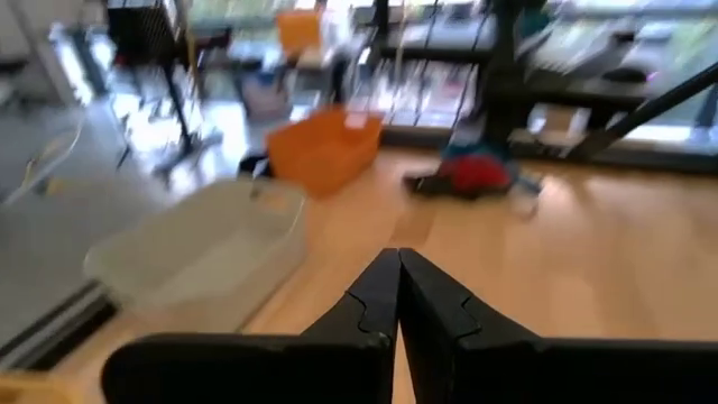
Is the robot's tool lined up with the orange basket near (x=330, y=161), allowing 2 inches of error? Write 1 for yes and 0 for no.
0
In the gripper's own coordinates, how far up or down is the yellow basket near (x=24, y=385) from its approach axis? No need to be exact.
0.13 meters down
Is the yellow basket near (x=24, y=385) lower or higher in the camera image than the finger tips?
lower
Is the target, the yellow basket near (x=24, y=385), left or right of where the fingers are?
left
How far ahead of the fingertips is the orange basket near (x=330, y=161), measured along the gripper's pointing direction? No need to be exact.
0.44 meters
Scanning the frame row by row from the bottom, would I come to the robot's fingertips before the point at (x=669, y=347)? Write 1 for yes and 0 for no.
0
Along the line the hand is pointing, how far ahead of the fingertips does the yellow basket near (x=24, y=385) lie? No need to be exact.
0.08 meters
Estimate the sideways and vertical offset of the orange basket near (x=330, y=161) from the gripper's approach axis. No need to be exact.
0.06 meters left / 0.07 meters down
